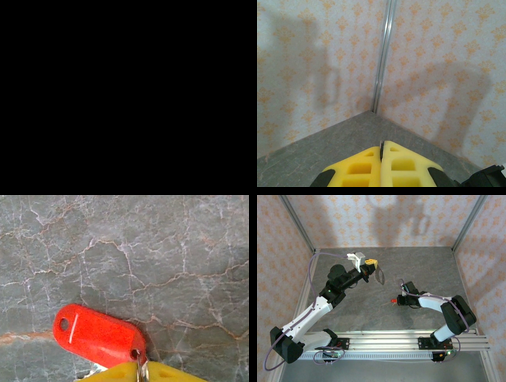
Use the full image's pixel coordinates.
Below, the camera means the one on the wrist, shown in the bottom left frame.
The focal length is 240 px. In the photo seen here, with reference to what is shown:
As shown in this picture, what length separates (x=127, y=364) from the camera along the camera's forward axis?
8.6cm

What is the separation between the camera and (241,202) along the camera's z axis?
0.269 feet

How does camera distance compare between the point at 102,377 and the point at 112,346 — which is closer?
the point at 102,377

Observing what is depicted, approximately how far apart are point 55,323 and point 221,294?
0.076m

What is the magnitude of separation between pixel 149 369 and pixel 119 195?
7.1cm

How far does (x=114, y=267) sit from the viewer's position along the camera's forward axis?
10.6 centimetres

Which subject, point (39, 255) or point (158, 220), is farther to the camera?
point (39, 255)

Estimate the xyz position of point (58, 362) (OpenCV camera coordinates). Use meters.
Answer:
(-0.032, 0.036, 0.122)

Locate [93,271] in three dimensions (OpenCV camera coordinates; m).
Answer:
(-0.014, -0.008, 0.111)

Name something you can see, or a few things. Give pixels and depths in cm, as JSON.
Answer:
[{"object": "red-headed key", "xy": [99, 336], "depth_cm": 10.4}, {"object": "grey desk", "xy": [220, 228], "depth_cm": 8.6}]

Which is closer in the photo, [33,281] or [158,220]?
[158,220]

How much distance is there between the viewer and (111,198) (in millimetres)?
105

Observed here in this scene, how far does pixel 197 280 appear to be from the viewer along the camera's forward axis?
0.090 metres

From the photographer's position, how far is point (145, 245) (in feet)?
0.325

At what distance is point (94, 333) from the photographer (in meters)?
0.106

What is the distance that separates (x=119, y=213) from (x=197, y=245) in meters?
0.037

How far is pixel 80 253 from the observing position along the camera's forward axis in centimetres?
11.3

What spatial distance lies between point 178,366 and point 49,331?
6.5cm
